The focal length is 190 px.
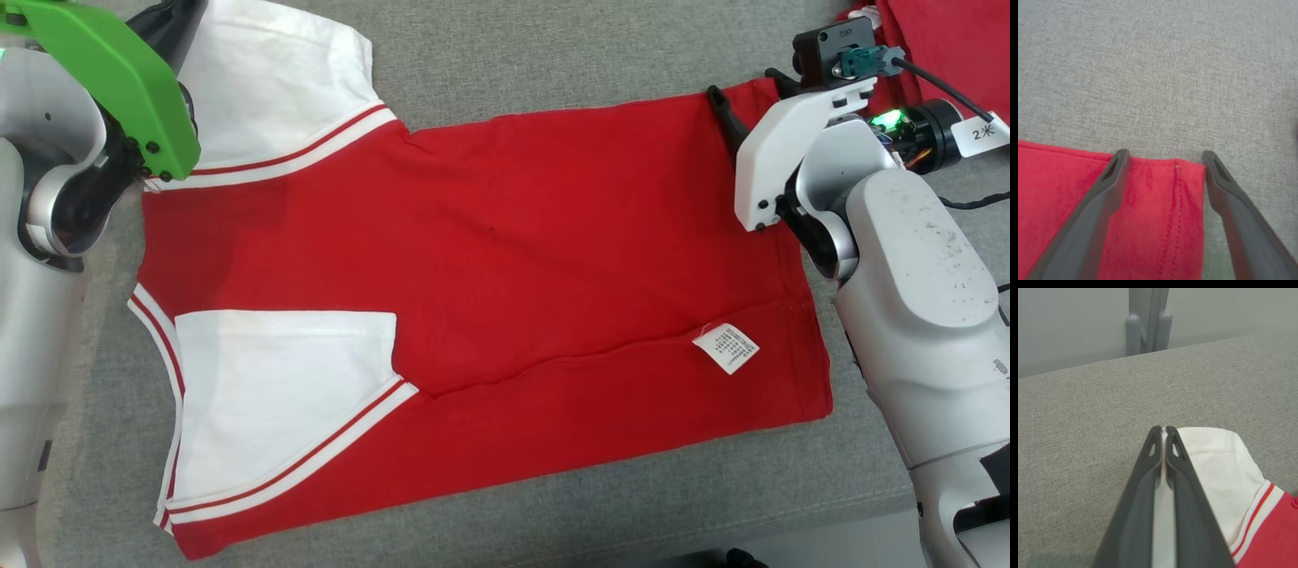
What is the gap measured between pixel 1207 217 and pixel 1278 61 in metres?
0.123

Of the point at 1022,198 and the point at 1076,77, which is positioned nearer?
the point at 1022,198

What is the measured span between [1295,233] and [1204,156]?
0.062m

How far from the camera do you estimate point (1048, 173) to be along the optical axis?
0.095 metres

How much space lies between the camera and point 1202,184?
0.098 meters

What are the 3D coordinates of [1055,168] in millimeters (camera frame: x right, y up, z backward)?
(-51, -14, -96)

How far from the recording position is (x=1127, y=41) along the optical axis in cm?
13.0

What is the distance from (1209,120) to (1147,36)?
0.074m

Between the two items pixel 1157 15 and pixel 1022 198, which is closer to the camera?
pixel 1022 198

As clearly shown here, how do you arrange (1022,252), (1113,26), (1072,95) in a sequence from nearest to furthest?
(1022,252) → (1072,95) → (1113,26)

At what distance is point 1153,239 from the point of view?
0.294ft

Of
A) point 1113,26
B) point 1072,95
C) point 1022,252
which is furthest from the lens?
point 1113,26

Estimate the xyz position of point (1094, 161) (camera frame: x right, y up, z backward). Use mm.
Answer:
(-33, -11, -99)

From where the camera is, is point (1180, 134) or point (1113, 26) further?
point (1113, 26)

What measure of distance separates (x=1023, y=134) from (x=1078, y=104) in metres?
0.032

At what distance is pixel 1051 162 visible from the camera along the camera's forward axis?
0.317 feet

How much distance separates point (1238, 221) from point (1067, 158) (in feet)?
0.273

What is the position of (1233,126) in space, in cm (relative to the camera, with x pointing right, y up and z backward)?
(4.5, 0.8, -11.6)

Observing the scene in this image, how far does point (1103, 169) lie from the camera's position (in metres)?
0.098

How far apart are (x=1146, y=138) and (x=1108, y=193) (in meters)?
0.039

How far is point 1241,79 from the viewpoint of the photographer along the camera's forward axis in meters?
0.129

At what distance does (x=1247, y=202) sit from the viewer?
72 millimetres

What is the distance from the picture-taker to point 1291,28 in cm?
16.0
